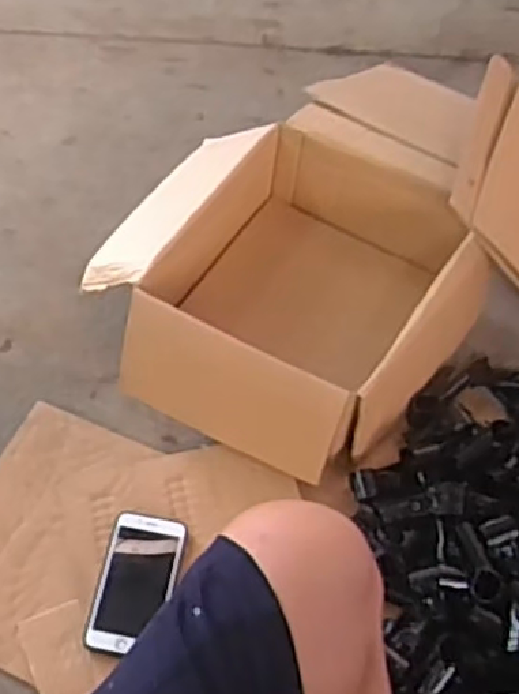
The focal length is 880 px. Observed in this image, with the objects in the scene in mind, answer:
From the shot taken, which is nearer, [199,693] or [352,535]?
[199,693]

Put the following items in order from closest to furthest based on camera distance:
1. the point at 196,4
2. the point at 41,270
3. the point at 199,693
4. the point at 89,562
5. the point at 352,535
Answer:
1. the point at 199,693
2. the point at 352,535
3. the point at 89,562
4. the point at 41,270
5. the point at 196,4

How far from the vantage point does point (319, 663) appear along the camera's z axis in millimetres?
541

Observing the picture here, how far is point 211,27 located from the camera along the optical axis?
1535mm

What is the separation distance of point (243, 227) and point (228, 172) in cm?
11.6

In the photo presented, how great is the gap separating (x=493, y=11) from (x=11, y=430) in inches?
44.94

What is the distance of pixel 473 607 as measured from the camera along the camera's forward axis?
86.8 centimetres

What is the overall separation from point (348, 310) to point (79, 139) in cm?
49.1

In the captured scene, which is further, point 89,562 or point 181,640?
point 89,562

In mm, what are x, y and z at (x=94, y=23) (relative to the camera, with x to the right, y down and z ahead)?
(-277, -529, 1516)

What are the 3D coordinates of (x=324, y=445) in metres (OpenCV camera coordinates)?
(0.068, 0.106, 0.948)

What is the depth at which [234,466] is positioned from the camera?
1.005 metres

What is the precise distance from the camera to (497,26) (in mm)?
1620

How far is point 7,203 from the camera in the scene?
1224 millimetres

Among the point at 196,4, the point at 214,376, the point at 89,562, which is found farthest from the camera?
the point at 196,4

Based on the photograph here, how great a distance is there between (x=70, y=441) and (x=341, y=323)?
36.6 cm

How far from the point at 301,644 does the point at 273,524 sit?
0.076 meters

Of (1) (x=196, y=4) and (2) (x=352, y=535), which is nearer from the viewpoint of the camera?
(2) (x=352, y=535)

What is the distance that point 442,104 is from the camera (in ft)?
4.026

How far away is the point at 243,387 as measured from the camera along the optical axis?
0.983 meters

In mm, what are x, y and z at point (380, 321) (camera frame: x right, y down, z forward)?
(142, -27, 1106)

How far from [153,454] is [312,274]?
33.4cm

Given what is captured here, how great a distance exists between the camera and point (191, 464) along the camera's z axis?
999mm
